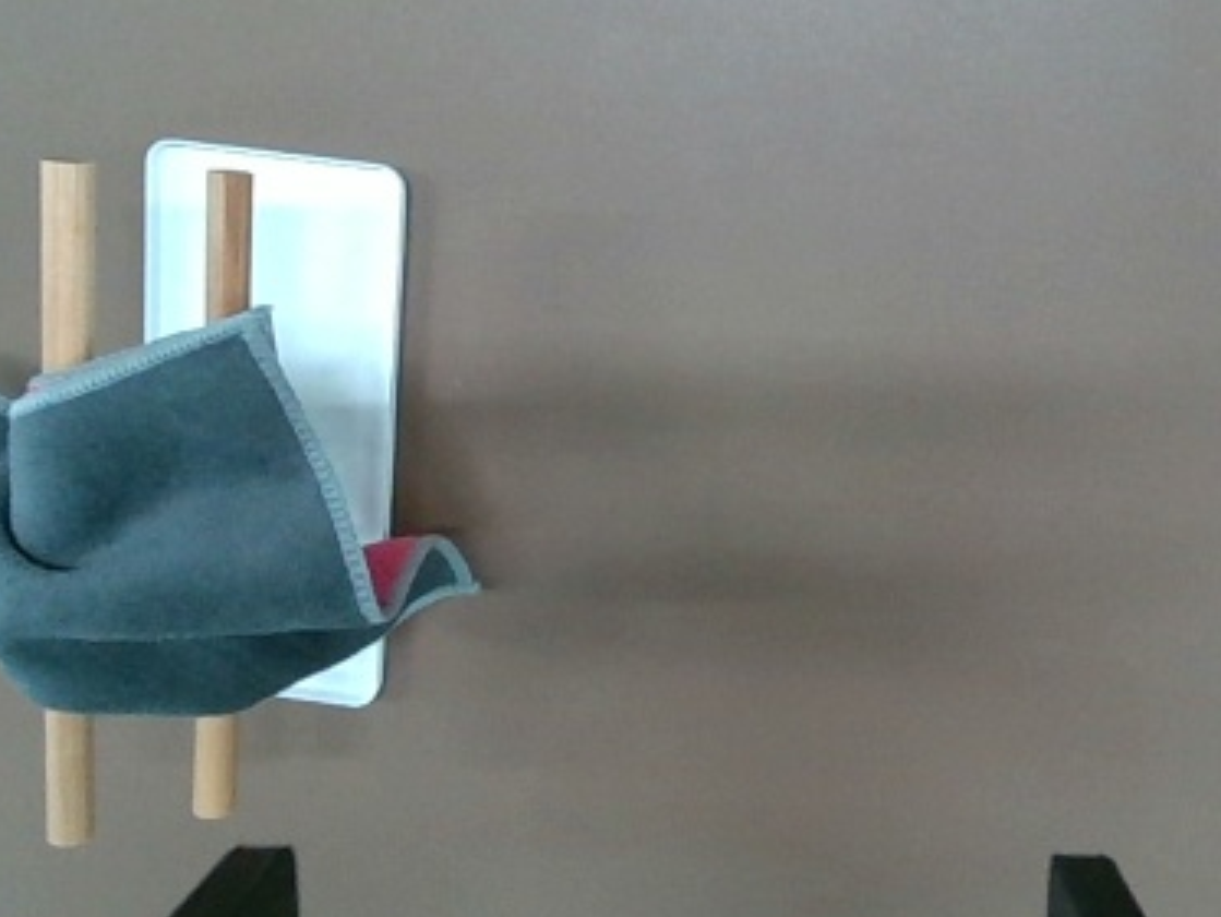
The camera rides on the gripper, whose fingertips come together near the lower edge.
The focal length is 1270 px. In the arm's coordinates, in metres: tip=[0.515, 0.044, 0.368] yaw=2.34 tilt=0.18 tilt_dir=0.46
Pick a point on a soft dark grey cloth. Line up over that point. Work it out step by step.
Soft dark grey cloth: pixel (135, 522)
Spot straight below the gripper: (783, 314)
Gap right in the picture ≈ -0.211 m
Gap up in the picture ≈ -0.041 m
Picture right, in the arm's axes = (cos(yaw), sin(yaw)) = (cos(2.34), sin(2.34)) = (-0.696, 0.718)
Picture up, in the arm's axes = (-sin(yaw), cos(yaw)) = (-0.718, -0.696)
Move = gap right · picture right + gap up · picture up = -0.211 · (-0.696, 0.718) + (-0.041) · (-0.718, -0.696) = (0.176, -0.123) m
Goal = tip + move = (0.515, 0.044) + (0.176, -0.123) = (0.691, -0.079) m
Distance to move = √(0.176² + (-0.123)²) = 0.215 m
Lined up before moving (within 0.02 m)? 0.215 ≥ 0.02, so no
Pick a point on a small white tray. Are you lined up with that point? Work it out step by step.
Small white tray: pixel (332, 217)
Spot straight below the gripper: (783, 314)
Gap right in the picture ≈ -0.186 m
Gap up in the picture ≈ 0.044 m
Picture right, in the arm's axes = (cos(yaw), sin(yaw)) = (cos(2.34), sin(2.34)) = (-0.696, 0.718)
Picture up, in the arm's axes = (-sin(yaw), cos(yaw)) = (-0.718, -0.696)
Move = gap right · picture right + gap up · picture up = -0.186 · (-0.696, 0.718) + 0.044 · (-0.718, -0.696) = (0.098, -0.164) m
Goal = tip + move = (0.515, 0.044) + (0.098, -0.164) = (0.613, -0.120) m
Distance to move = √(0.098² + (-0.164)²) = 0.191 m
Lined up (within 0.02 m)? 0.191 ≥ 0.02, so no
